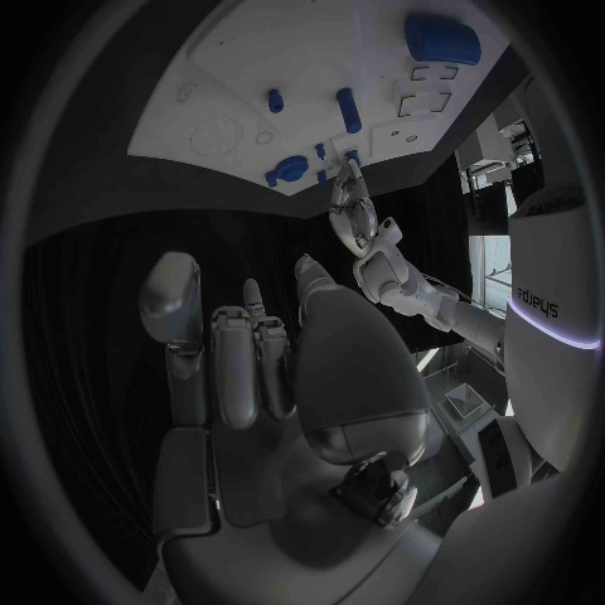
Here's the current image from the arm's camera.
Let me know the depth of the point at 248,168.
24.2 centimetres
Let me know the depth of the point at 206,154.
16.7 centimetres
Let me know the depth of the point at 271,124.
14.4 centimetres
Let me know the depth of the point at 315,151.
25.2 centimetres
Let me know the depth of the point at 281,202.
49.7 centimetres
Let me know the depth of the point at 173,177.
17.6 centimetres
